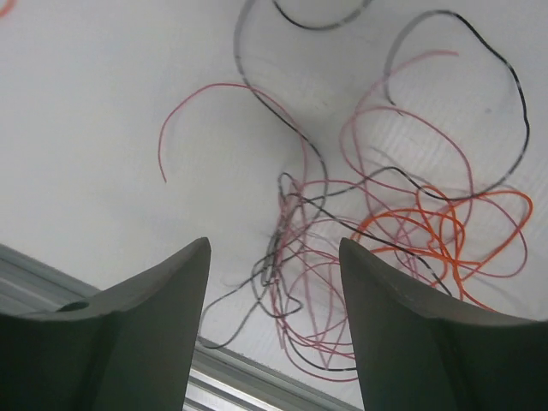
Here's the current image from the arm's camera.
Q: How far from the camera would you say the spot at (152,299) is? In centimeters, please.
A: 8.2 centimeters
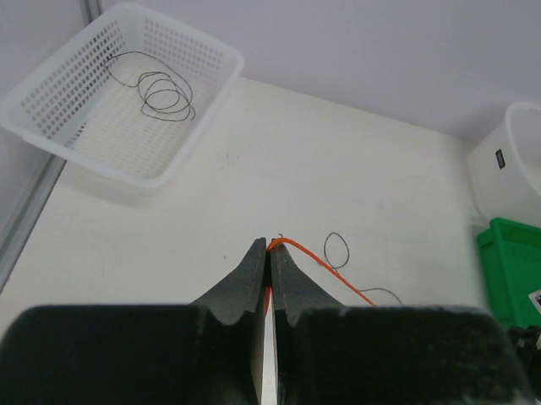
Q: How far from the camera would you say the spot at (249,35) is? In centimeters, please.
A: 66.2 centimeters
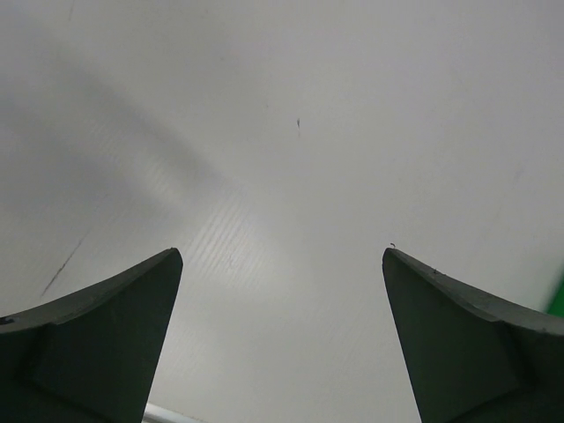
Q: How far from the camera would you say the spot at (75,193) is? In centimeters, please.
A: 25.0 centimeters
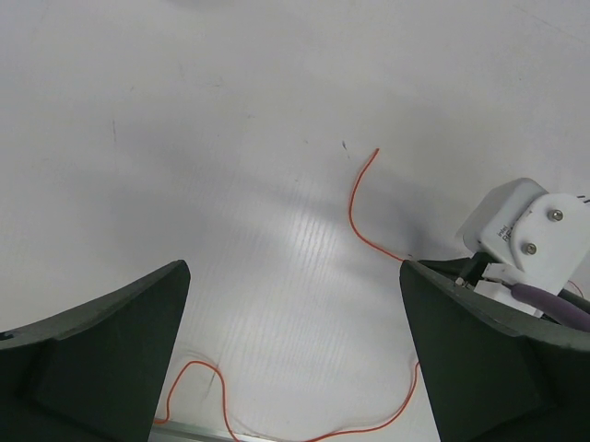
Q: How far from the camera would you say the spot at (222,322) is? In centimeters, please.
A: 31.1 centimeters
